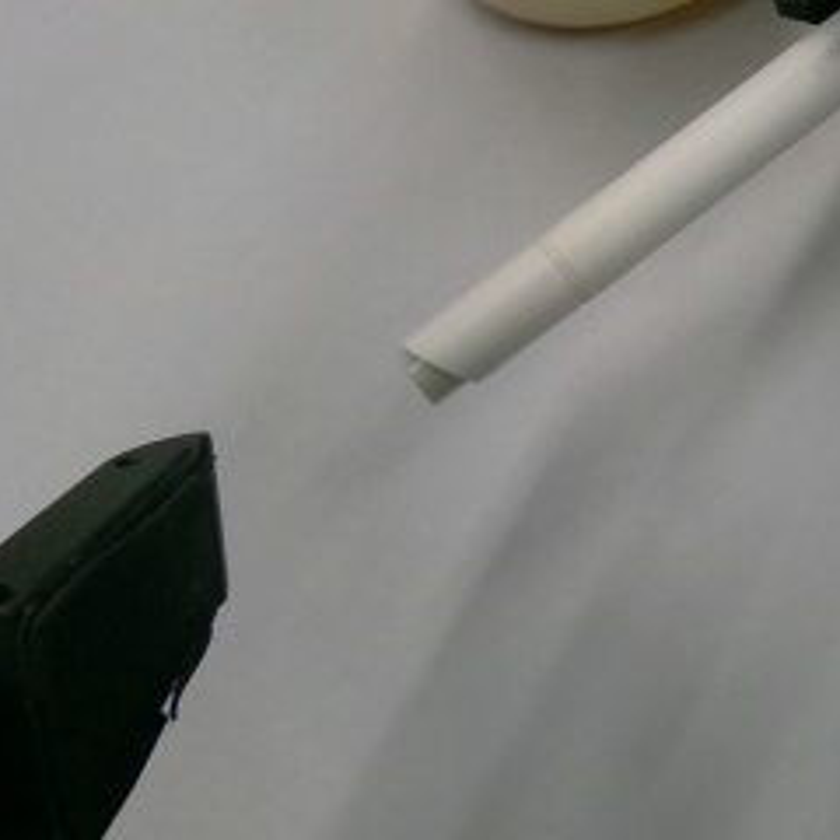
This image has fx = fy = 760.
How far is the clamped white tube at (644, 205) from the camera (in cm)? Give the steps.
True span: about 1.1 cm
Opposite edges: (623, 177), (667, 236)
Span in the image = sqrt((667 - 623)^2 + (236 - 177)^2) = 74 px
Depth = focal length * true span / span in the image = 760 * 1.1 / 74 = 11.3 cm
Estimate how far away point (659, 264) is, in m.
0.172
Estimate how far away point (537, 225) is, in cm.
18.4
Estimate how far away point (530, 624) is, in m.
0.145
